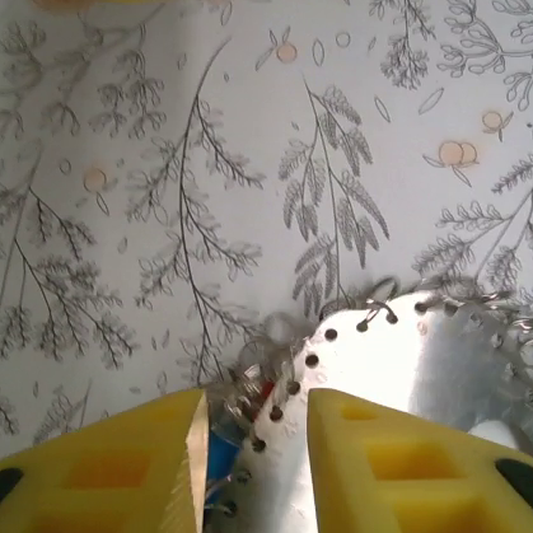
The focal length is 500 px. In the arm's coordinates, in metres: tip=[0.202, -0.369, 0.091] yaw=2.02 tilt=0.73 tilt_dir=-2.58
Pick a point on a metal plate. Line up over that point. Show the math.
Metal plate: at (435, 365)
Spot straight below the gripper: (278, 391)
Gap right in the image ≈ 0.053 m
Gap up in the image ≈ 0.008 m
Image right, in the arm's axes = (cos(yaw), sin(yaw)) = (cos(2.02), sin(2.02)) = (-0.434, 0.901)
Image up, in the arm's axes = (-sin(yaw), cos(yaw)) = (-0.901, -0.434)
Move = gap right · image right + gap up · image up = 0.053 · (-0.434, 0.901) + 0.008 · (-0.901, -0.434) = (-0.030, 0.044) m
Goal = tip + move = (0.202, -0.369) + (-0.030, 0.044) = (0.172, -0.325) m
Length of the move = √((-0.030)² + 0.044²) = 0.053 m
Lined up already (within 0.02 m)? 0.053 ≥ 0.02, so no
